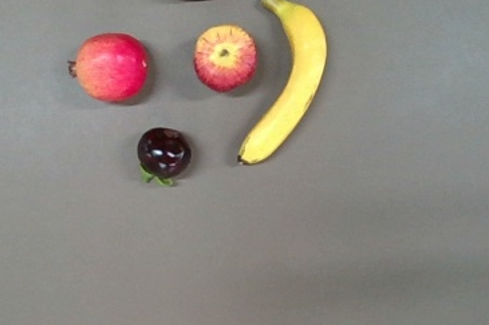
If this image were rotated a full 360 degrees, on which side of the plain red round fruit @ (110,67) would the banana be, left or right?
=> Right
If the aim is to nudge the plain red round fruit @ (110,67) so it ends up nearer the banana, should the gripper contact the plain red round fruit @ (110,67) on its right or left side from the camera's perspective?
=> Left
